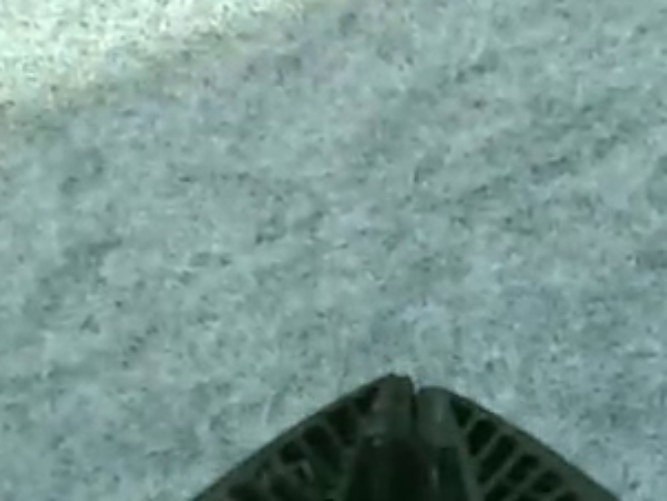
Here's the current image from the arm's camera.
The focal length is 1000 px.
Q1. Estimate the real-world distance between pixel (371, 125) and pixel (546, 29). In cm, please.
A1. 3.5

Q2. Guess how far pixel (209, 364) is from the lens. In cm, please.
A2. 17.8

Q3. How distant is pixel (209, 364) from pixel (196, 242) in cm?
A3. 2.2

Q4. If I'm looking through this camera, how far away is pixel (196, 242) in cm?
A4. 18.3

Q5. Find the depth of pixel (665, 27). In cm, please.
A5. 16.6

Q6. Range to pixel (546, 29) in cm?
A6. 17.2

